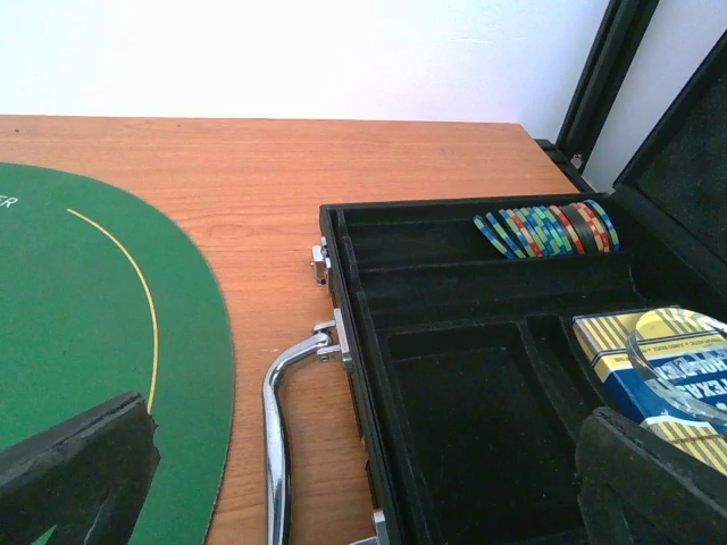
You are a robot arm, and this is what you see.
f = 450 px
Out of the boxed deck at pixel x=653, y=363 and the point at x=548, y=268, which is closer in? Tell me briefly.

The boxed deck at pixel x=653, y=363, I think.

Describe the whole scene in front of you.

An open black case with a shiny metal handle sits on a wooden surface, holding a row of colourful chips and a blue, white and yellow card box with a clear round object on it. To the left lies a green mat with a curved yellow line, and a pale wall is behind. Your two dark gripper fingers reach in from the lower corners.

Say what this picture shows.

It shows your gripper above a wooden table with a green mat and an open black case containing poker chips and a box of cards.

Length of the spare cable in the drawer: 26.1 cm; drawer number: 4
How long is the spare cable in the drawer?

The spare cable in the drawer is 26.1 cm long.

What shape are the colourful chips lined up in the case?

Round, flat discs

